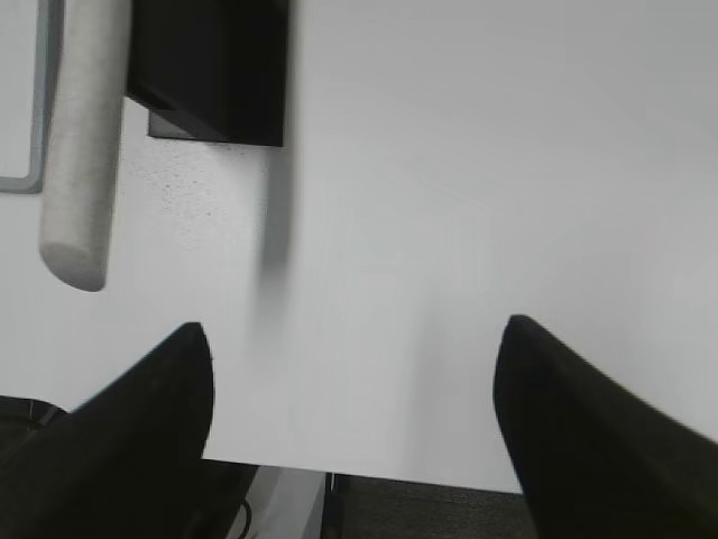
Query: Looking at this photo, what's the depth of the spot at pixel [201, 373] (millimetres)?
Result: Looks like 112 mm.
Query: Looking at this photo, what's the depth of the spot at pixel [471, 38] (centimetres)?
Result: That's 31.8 cm.
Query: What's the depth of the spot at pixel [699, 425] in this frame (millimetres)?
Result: Looks like 314 mm.
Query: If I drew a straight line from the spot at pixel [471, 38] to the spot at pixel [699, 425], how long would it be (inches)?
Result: Roughly 10.0 in in a straight line.
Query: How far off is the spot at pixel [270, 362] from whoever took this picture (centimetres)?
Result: The camera is 32.2 cm from the spot at pixel [270, 362].
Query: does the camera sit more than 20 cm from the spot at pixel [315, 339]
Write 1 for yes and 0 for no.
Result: 1
